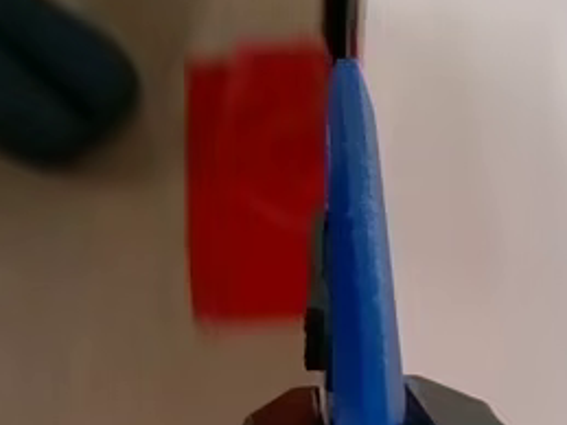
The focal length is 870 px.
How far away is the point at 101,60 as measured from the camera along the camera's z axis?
0.14 m

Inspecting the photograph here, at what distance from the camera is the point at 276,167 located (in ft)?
0.45

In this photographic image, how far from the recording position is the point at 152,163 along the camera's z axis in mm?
142

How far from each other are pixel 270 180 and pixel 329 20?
32mm

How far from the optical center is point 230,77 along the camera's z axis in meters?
0.14

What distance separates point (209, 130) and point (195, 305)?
0.094ft

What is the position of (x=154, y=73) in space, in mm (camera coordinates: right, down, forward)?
(-21, -23, 147)

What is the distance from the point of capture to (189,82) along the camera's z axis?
146 mm

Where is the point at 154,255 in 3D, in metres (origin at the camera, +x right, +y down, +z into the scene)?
(-0.020, 0.007, 0.136)

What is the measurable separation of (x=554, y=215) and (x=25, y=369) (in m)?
0.13

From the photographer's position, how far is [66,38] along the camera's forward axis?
0.13 meters

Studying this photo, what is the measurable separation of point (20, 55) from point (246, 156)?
0.04m

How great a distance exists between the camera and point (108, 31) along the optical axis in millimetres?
151

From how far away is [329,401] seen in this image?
7.7cm

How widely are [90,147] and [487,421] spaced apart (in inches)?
3.41

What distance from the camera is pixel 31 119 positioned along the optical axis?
13.0 centimetres

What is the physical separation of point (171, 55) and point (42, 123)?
27mm

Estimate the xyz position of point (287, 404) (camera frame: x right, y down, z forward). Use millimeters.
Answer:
(0, 18, 80)
